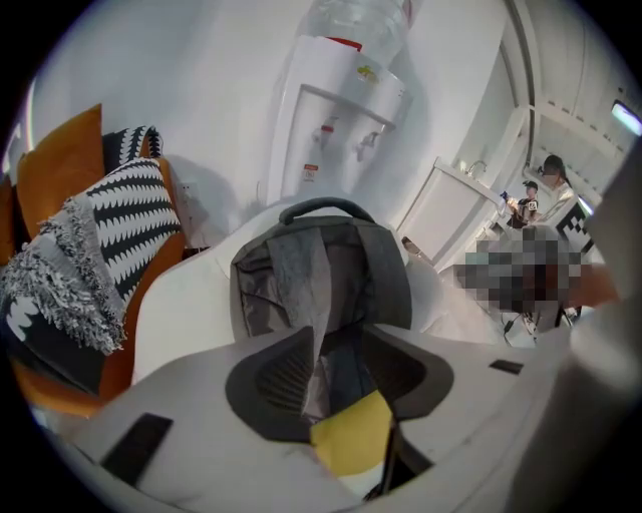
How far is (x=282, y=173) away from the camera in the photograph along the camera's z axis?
28.4cm

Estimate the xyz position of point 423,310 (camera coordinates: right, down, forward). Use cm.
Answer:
(28.4, 17.5, 39.5)

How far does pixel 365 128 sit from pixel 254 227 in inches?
12.34

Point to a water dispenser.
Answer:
(336, 110)

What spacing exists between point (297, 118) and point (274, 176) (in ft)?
0.40

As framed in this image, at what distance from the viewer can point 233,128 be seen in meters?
0.36

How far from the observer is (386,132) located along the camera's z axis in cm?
29.3

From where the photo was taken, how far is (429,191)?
2.941 ft

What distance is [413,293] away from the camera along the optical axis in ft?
1.30

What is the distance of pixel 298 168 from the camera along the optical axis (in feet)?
1.00

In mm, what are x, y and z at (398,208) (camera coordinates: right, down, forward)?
(488, -304, 986)

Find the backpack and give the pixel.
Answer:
[381, 271]

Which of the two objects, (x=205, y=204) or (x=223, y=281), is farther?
(x=205, y=204)

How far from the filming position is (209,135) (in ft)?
1.12

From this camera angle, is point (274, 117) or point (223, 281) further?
point (274, 117)

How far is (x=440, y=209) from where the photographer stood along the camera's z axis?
0.86m

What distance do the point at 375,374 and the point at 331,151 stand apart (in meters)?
0.37

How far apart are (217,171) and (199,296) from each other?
1.592 ft

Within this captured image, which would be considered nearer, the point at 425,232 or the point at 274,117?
the point at 274,117
